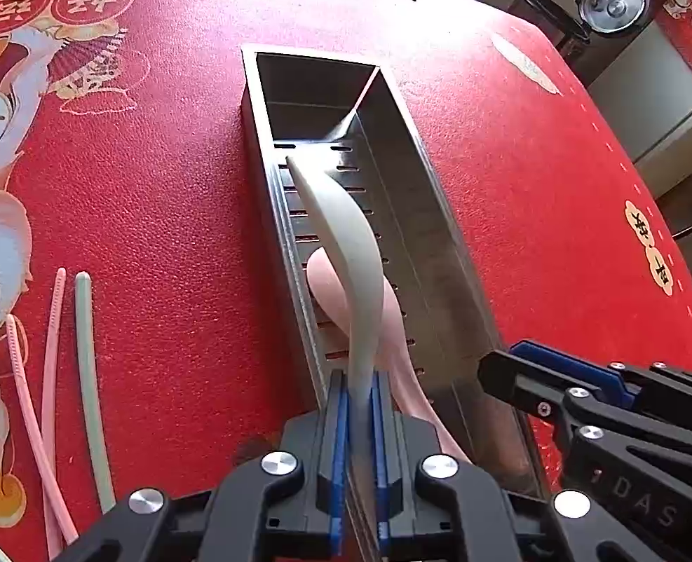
Of point 139,102 and point 482,139, the one nearer the lens is point 139,102.
Judging by eye, point 125,459 is 15.1 cm from the camera.
Comparing point 215,43 and point 88,331, the smaller distance from the camera belongs to point 88,331.
The actual distance between point 482,139 and point 125,459 is close to 33.4 cm.
Comparing how far point 614,252 and point 174,228 are from the camera, the farther is point 614,252.
The distance separating point 215,43 and point 88,331 is roughly 22.3 cm.
Measured in 3D, the distance from point 614,252 to point 139,102 is 40.6 cm.
